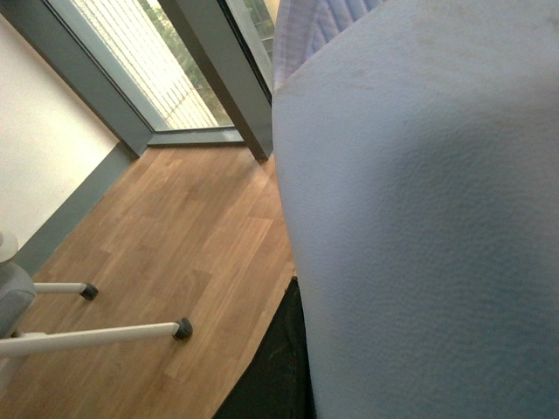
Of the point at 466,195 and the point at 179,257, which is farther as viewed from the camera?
the point at 179,257

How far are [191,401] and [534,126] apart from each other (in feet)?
2.69

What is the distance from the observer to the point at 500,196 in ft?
0.19

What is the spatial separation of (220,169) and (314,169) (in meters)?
1.27

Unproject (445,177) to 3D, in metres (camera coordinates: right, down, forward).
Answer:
(0.030, -0.007, 0.063)

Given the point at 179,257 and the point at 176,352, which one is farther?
the point at 179,257

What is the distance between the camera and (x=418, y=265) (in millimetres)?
63

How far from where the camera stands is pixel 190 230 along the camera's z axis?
1131mm

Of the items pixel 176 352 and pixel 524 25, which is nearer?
pixel 524 25

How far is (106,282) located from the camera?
1.12 m

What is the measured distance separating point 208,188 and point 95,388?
2.260 ft

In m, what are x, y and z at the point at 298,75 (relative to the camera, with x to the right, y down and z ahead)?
(0.004, -0.030, 0.075)

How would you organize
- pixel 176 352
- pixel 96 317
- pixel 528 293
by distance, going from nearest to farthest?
pixel 528 293 < pixel 176 352 < pixel 96 317

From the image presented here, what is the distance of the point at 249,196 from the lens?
1128 millimetres

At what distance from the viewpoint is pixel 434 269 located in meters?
0.06

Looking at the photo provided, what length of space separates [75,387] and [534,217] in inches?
43.79

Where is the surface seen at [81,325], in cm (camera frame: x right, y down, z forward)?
(-59.1, 33.1, 103.4)

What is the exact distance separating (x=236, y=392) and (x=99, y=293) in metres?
1.20

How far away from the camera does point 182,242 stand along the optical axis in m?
1.11

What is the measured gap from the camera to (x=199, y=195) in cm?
124.5

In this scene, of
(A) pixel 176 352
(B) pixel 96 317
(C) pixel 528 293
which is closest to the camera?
(C) pixel 528 293

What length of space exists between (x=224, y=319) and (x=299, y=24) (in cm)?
82.4

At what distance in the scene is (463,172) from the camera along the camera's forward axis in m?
0.06
